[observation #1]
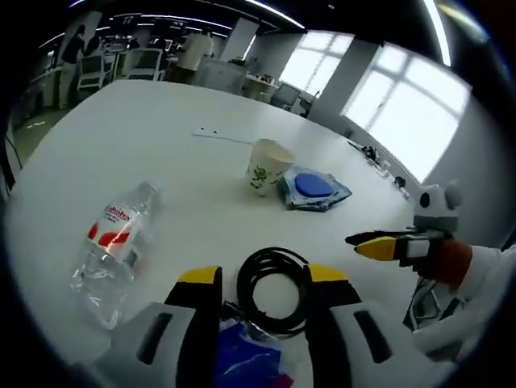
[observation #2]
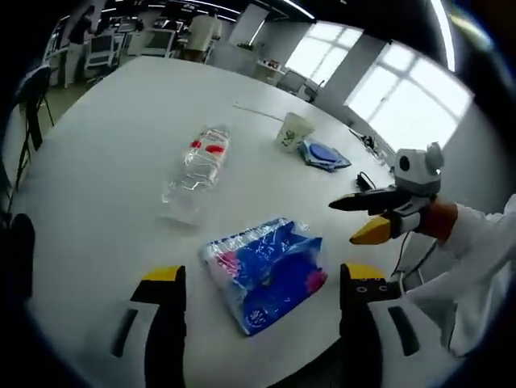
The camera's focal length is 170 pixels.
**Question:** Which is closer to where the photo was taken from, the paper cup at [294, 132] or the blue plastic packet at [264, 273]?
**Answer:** the blue plastic packet

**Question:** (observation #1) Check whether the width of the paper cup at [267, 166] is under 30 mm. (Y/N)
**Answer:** N

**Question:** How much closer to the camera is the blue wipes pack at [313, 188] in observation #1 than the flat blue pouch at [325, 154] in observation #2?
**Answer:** 107 mm

